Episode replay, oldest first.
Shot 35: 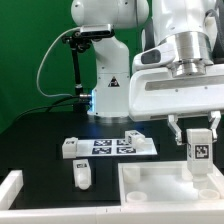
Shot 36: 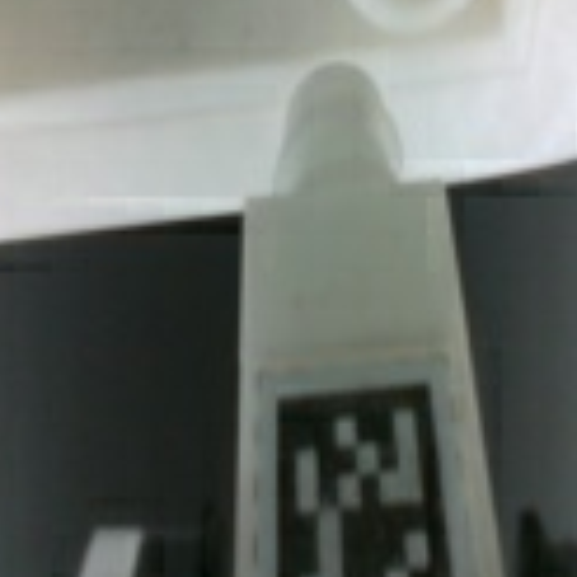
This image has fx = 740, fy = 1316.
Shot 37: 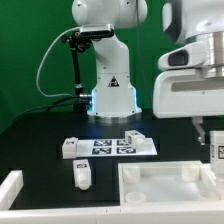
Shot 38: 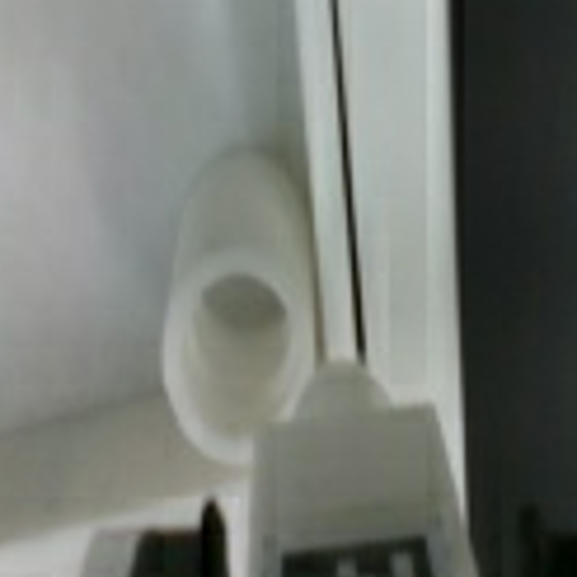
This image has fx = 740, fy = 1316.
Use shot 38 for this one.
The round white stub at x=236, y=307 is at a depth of 18 centimetres.
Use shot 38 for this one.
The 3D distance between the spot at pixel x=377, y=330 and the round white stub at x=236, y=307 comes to 4 centimetres.
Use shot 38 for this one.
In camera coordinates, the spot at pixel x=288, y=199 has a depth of 17 centimetres.
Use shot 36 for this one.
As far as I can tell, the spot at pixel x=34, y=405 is 27 centimetres from the camera.
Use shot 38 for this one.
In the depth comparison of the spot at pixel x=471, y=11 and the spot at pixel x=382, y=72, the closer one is the spot at pixel x=382, y=72.
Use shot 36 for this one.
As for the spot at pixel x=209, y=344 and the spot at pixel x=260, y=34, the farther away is the spot at pixel x=209, y=344.
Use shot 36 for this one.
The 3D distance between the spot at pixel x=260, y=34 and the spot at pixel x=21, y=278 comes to 11 centimetres.
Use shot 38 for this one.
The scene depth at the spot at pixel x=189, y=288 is 16 centimetres.
